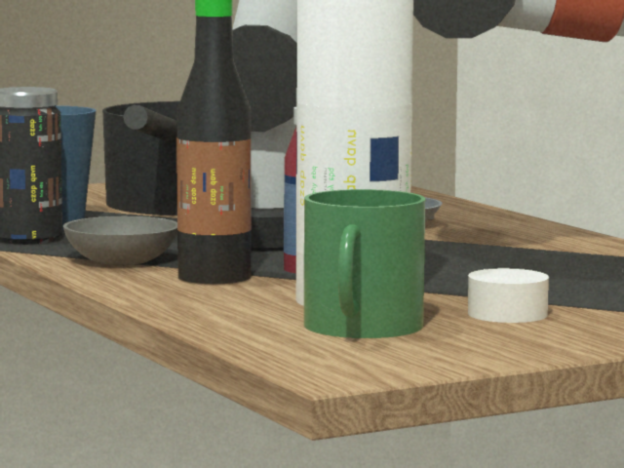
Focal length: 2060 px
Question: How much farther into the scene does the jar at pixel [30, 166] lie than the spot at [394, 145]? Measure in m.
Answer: Around 0.27m

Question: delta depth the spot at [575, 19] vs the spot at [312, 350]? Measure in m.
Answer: Around 0.26m

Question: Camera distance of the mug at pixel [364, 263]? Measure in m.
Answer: Around 1.46m

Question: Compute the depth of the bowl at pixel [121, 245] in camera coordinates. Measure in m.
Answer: Around 1.71m

